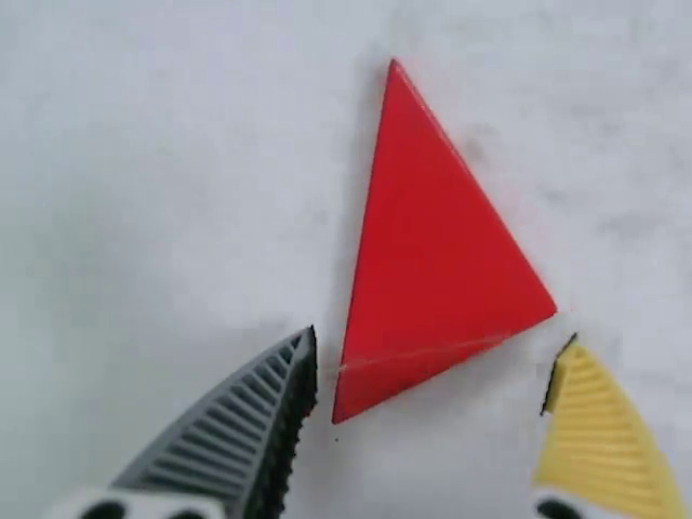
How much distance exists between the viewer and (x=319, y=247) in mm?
128

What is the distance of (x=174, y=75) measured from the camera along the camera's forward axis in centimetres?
11.7

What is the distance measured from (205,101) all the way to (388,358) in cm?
7.8

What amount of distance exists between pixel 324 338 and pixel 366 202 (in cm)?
4.4

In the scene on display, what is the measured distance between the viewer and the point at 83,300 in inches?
5.70

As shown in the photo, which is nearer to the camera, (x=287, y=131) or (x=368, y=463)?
(x=287, y=131)

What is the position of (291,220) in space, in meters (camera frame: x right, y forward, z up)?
(-0.014, 0.126, 0.011)

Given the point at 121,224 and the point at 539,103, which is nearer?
the point at 539,103

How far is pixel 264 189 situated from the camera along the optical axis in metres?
0.124

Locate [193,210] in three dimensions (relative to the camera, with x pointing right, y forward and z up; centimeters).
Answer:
(-4.0, 12.9, 1.3)

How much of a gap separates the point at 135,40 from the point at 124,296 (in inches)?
2.73

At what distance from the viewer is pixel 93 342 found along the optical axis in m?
0.150

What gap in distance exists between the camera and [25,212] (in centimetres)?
13.6

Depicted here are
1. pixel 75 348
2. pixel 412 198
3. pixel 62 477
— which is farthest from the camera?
pixel 62 477

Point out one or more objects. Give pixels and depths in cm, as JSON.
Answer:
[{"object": "red triangle", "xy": [431, 249], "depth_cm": 11.6}]

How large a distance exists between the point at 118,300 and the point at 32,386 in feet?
0.166

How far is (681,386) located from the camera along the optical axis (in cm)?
13.1

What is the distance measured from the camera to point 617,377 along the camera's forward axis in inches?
5.23
